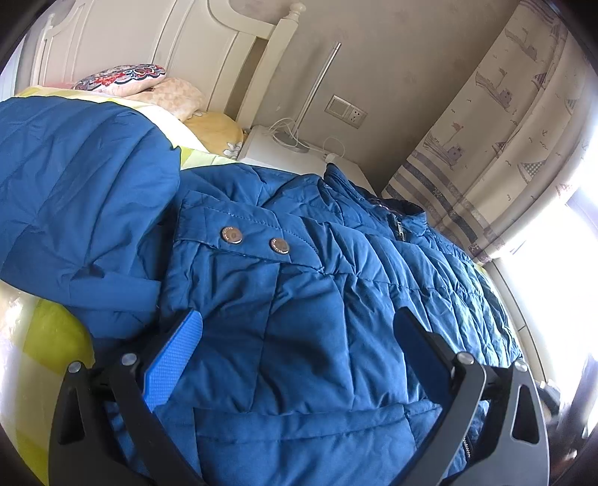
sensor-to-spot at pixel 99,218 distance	8.6 cm
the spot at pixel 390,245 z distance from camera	20.1 cm
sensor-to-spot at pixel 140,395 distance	4.4 cm
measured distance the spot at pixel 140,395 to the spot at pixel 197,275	7.0 cm
